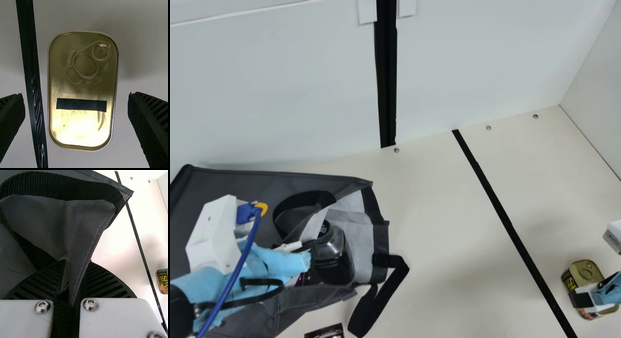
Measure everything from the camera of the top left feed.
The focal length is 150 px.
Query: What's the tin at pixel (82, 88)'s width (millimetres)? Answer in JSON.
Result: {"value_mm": 58}
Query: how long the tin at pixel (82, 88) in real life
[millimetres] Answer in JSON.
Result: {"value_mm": 101}
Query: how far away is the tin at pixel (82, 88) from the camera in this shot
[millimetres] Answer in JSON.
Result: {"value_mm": 128}
